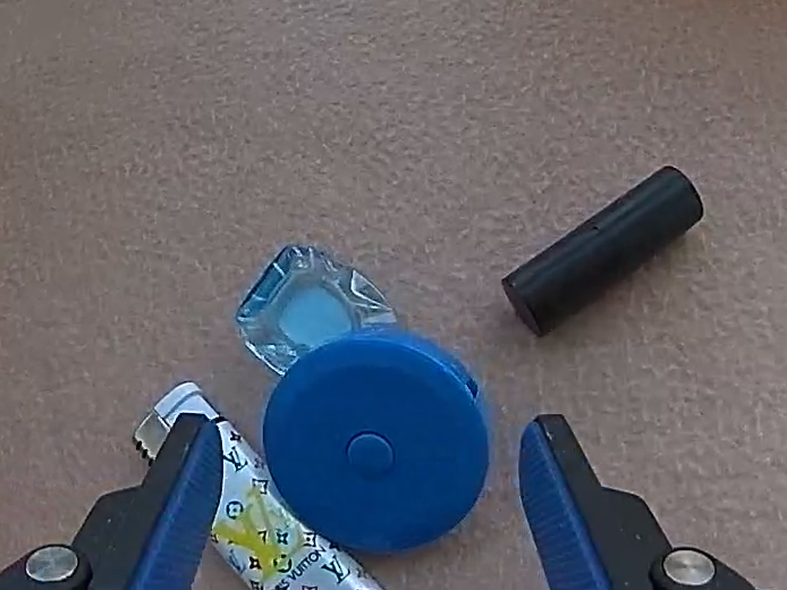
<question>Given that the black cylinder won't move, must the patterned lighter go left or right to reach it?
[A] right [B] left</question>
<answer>[A] right</answer>
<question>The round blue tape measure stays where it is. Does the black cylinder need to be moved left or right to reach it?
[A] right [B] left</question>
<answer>[B] left</answer>
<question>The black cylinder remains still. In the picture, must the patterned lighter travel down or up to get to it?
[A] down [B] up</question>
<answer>[B] up</answer>
